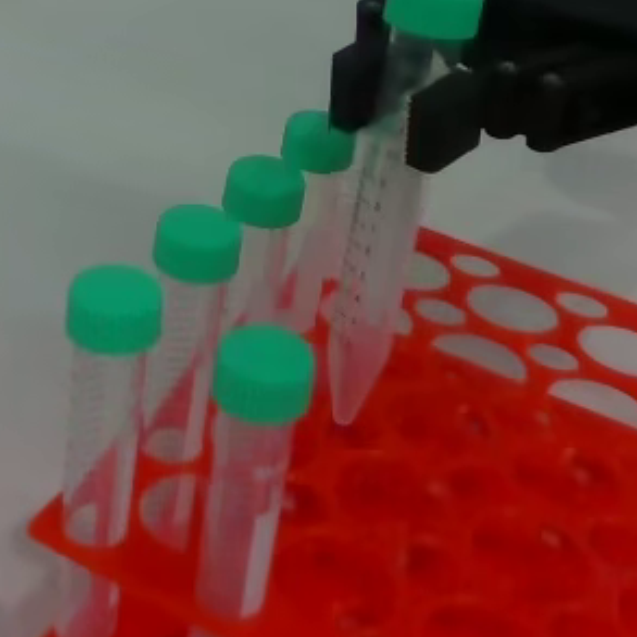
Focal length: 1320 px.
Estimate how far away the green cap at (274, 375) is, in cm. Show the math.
True span ≈ 2.0 cm
Edges: (216, 375), (314, 375)
Span in pixels = 314 - 216 = 98 px
Distance from the camera = focal length · true span / span in pixels = 1320 · 2.0 / 98 = 26.9 cm
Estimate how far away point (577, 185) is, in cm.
64.1
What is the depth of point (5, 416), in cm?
43.2
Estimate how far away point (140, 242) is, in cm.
54.1
